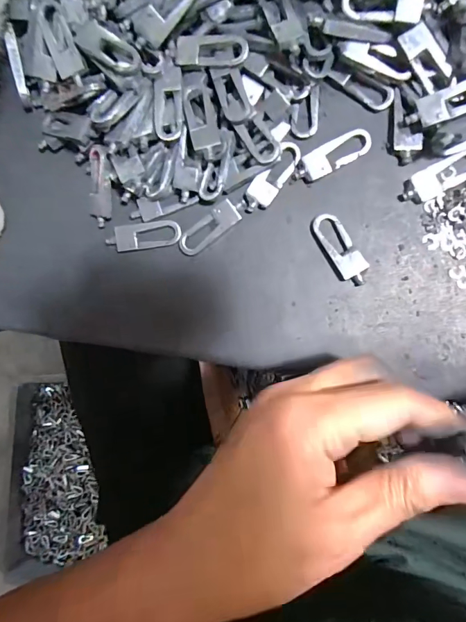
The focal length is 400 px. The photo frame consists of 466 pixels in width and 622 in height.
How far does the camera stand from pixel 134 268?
237 millimetres

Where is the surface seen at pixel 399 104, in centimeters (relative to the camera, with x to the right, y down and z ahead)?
(9.0, -11.1, 21.5)

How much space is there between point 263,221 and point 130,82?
9.9cm

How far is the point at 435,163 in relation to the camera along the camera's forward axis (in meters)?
0.213

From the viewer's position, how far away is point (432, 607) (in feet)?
0.846

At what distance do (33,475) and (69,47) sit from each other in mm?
929

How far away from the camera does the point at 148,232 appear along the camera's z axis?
0.768ft

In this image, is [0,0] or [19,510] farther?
[19,510]

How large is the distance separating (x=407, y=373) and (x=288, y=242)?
97 mm

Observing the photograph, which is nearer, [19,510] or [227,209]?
[227,209]

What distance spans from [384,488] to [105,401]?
0.293 m

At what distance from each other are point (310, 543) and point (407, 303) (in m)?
0.134

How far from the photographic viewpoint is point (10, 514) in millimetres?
893

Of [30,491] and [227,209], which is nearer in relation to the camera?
[227,209]

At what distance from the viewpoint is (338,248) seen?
223 mm

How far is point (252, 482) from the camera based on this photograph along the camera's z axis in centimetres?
14.5

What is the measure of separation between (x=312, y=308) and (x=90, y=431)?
10.28 inches

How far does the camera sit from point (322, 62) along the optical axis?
0.693 ft

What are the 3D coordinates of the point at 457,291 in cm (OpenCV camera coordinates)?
(12.1, -1.1, 21.5)

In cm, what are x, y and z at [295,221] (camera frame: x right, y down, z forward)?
(3.5, -5.1, 22.5)

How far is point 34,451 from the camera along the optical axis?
2.961 feet
